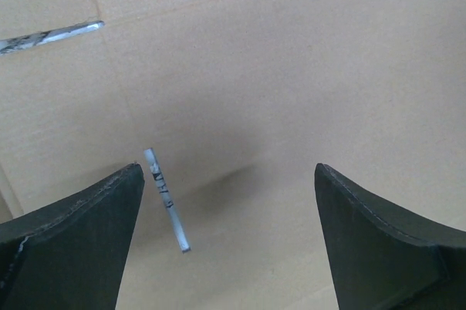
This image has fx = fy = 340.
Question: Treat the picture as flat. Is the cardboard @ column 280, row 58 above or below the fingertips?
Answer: Above.

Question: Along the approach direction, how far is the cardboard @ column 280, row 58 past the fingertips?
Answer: 6.4 cm.

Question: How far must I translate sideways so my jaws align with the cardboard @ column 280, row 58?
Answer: Right 2.7 cm.

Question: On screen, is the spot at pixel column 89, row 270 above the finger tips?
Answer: No.

